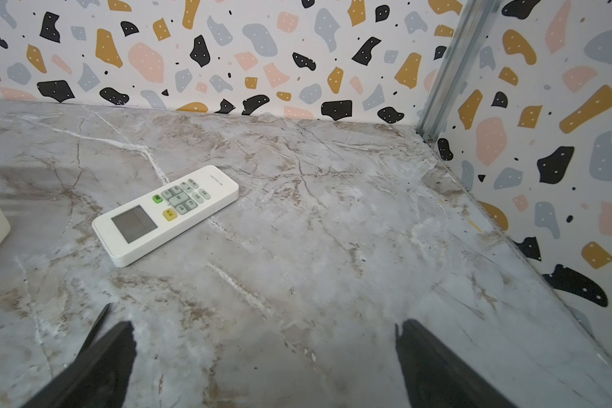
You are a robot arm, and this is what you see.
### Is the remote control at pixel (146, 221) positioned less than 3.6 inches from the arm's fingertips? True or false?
false

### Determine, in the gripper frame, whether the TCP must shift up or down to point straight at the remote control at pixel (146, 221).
down

